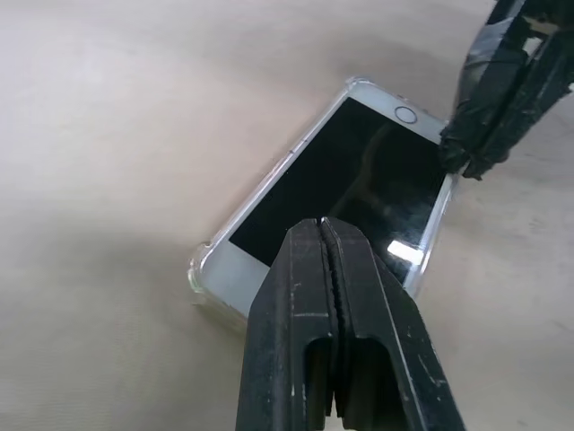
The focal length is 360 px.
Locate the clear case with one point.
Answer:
[198, 270]

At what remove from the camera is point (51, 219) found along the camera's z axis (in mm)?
101

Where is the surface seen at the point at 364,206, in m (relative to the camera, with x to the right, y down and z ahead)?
(0.026, -0.003, 0.124)

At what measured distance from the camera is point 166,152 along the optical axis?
12.0 cm

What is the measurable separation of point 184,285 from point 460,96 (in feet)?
0.358

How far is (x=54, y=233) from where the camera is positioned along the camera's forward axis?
9.9cm

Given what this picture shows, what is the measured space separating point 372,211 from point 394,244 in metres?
0.014

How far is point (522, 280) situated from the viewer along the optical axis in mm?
121

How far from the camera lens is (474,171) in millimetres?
128

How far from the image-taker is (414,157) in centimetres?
13.6

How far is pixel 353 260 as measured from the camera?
0.070 metres

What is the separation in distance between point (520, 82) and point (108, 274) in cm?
13.6

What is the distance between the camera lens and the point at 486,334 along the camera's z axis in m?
0.108

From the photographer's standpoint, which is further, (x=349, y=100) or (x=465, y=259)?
(x=349, y=100)

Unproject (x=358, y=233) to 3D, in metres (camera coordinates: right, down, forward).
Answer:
(0.016, 0.004, 0.083)

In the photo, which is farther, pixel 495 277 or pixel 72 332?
pixel 495 277

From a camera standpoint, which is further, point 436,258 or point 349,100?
point 349,100

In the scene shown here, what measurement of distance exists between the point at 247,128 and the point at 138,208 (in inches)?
1.99
